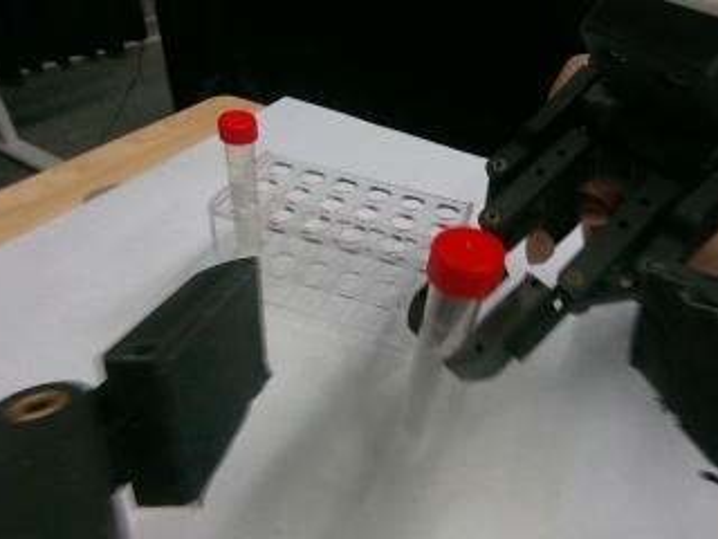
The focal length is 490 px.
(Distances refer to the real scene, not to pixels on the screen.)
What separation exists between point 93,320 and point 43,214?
169 mm

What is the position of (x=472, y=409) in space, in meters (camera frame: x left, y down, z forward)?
(-0.068, 0.084, 0.286)

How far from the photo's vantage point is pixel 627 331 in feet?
1.118

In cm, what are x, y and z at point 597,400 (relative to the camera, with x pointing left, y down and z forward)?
(-15.1, 8.3, 29.4)

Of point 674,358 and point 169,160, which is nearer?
point 674,358

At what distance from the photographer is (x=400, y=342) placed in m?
0.323

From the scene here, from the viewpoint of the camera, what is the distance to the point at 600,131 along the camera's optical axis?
0.172 m

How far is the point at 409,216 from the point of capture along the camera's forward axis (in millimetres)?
316

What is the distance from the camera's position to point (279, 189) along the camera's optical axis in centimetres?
32.5

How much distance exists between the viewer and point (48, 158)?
156.7cm

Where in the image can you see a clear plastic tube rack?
[348, 232]

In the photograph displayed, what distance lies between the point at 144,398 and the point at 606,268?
0.429 feet

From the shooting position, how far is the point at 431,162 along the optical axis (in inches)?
20.00

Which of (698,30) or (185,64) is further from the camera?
(185,64)

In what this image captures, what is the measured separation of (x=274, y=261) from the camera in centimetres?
31.7

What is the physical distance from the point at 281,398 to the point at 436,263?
184 mm

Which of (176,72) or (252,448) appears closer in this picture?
(252,448)

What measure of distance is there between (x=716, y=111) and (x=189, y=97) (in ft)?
5.198
